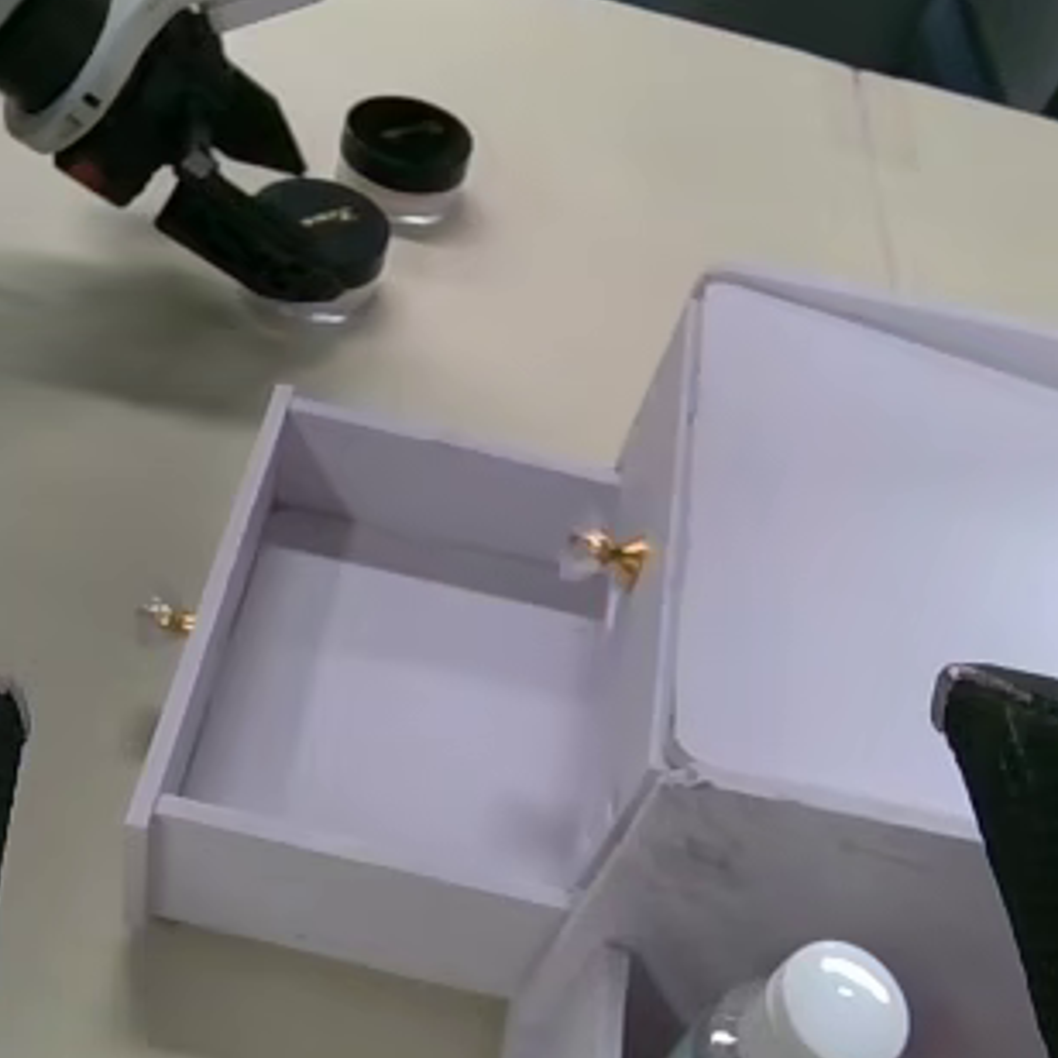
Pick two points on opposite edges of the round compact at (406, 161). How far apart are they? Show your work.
Physical span: about 5.0 cm
Endpoints: (340, 145), (466, 177)
Apparent span = sqrt((466 - 340)^2 + (177 - 145)^2) = 130 px
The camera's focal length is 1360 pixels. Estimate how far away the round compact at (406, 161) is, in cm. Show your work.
Depth = focal length * physical span / apparent span = 1360 * 5.0 / 130 = 52.3 cm
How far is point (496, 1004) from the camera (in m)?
0.32
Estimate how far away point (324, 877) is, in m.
0.29
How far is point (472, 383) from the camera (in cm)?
46.6
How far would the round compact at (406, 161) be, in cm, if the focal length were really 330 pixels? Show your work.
Depth = focal length * physical span / apparent span = 330 * 5.0 / 130 = 12.7 cm
